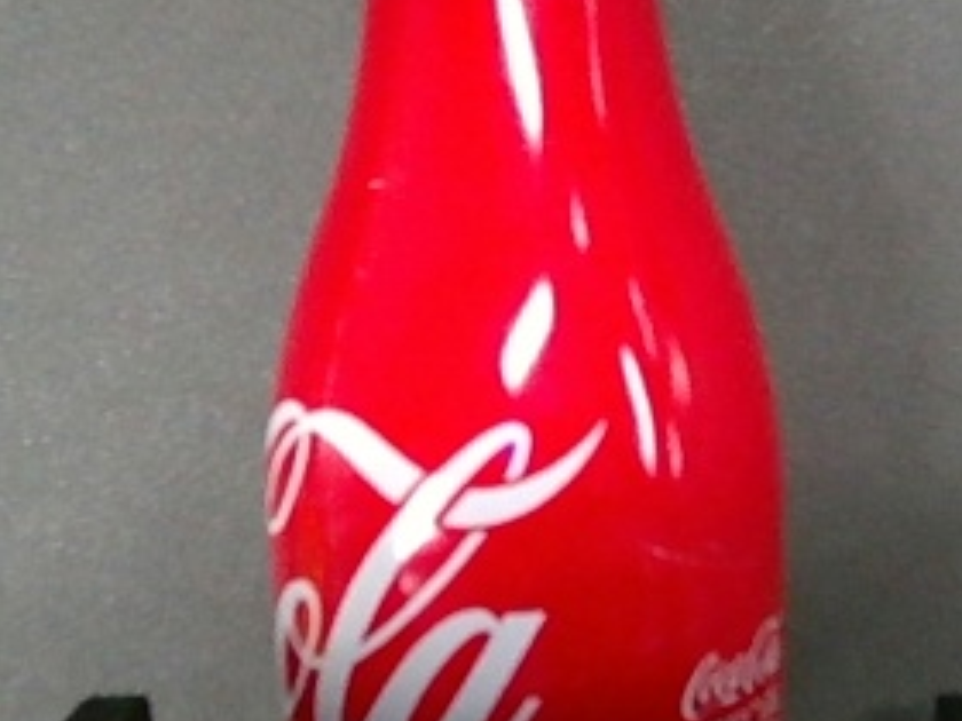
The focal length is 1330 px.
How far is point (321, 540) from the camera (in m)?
0.115
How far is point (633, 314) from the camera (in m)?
0.114
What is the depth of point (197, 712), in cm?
17.0
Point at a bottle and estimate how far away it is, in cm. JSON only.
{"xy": [523, 454], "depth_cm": 10.9}
